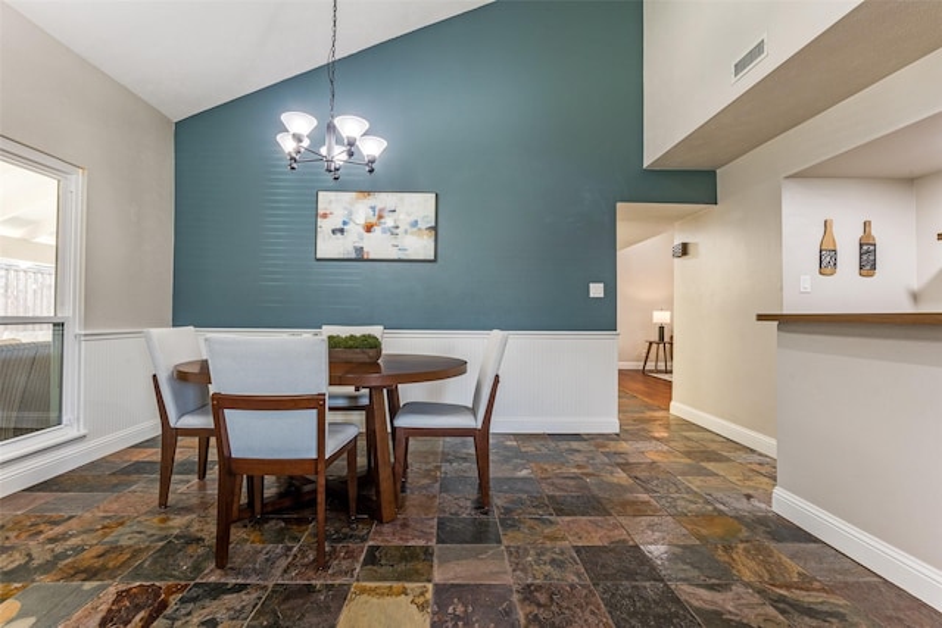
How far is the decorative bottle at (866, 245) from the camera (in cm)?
288.5
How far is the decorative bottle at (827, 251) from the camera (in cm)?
288.7
